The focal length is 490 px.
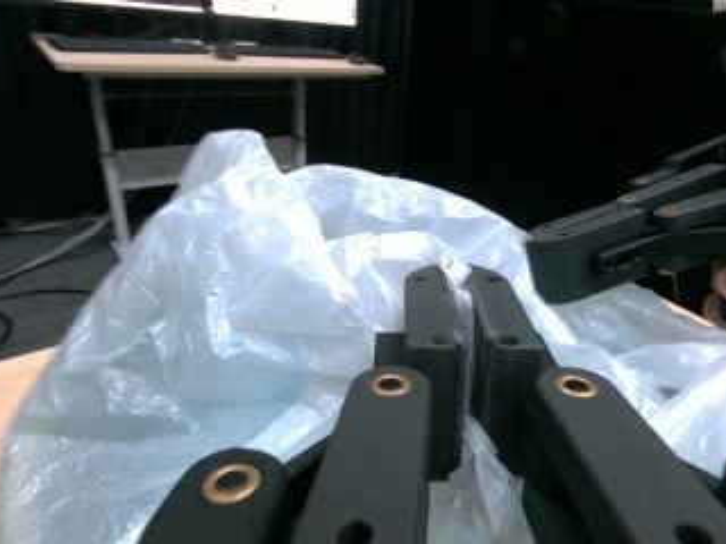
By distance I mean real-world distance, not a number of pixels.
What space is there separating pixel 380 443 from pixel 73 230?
8.128ft

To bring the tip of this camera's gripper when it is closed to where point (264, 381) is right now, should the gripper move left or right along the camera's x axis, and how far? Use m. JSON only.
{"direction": "left", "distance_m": 0.043}

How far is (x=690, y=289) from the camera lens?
0.169 m

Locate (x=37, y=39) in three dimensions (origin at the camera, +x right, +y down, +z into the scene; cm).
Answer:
(-101.7, -73.2, 164.0)

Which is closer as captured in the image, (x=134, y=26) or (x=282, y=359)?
(x=282, y=359)

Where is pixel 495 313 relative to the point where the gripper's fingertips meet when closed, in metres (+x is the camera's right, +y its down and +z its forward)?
(0.004, 0.000, -0.026)

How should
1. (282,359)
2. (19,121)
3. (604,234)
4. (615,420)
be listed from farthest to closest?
(19,121), (604,234), (282,359), (615,420)

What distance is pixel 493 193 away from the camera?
1786 mm

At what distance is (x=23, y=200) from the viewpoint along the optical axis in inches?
83.41

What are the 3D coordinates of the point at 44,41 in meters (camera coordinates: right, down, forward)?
(-0.967, -0.704, 1.590)

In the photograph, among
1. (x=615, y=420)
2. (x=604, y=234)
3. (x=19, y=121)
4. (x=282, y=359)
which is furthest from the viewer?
(x=19, y=121)

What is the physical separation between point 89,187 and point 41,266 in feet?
1.376

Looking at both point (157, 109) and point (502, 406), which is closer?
point (502, 406)

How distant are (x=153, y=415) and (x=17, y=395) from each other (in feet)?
1.311

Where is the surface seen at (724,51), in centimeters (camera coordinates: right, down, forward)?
(12.7, -7.8, 16.1)

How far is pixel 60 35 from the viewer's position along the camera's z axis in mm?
1799

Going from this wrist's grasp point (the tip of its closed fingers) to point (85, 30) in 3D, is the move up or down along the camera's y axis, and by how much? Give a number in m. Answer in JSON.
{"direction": "up", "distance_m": 0.867}

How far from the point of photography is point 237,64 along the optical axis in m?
1.669

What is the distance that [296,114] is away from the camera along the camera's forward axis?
209.8 cm

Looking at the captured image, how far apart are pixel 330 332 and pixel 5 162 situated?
2386mm

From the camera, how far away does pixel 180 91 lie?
202.6cm

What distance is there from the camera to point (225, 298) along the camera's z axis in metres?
0.123

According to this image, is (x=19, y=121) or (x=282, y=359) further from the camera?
(x=19, y=121)

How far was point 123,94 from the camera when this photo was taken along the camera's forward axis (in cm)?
192.7

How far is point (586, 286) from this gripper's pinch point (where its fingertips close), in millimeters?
76

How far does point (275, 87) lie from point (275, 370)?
225.2 cm
